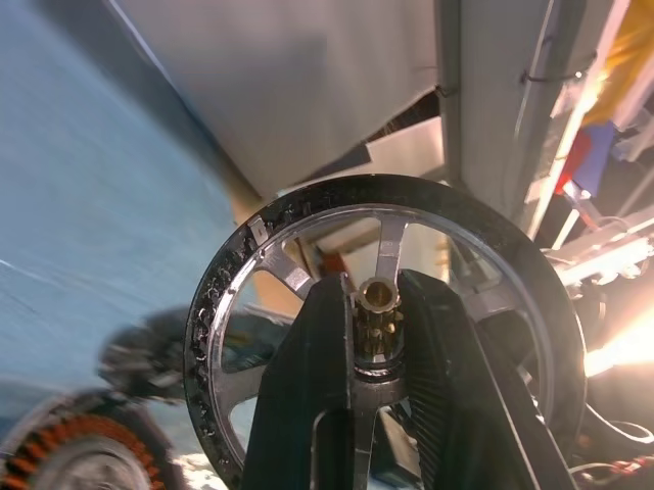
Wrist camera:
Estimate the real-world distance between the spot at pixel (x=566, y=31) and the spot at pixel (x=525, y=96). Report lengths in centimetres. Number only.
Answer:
11.2
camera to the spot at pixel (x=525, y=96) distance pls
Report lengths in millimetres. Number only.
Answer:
487
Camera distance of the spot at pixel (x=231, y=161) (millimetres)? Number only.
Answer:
922
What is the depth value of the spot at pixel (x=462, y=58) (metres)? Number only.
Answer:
0.693
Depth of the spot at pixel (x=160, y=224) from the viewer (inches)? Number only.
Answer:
17.5
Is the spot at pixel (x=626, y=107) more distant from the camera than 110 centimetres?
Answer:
No.
